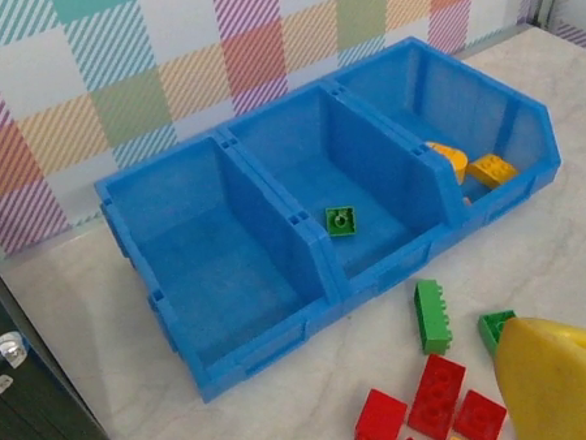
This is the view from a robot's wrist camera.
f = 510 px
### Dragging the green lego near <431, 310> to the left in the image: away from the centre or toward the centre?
toward the centre

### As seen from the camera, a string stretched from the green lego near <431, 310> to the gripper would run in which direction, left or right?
left

